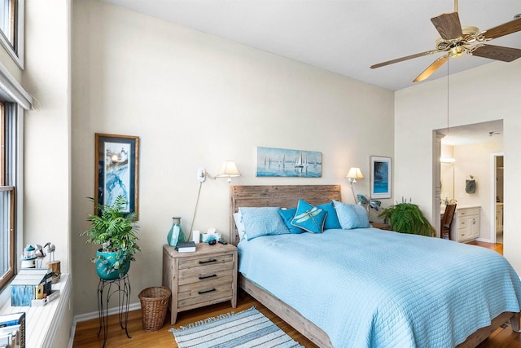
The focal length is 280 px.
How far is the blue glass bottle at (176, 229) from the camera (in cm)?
280.1
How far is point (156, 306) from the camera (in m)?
2.41
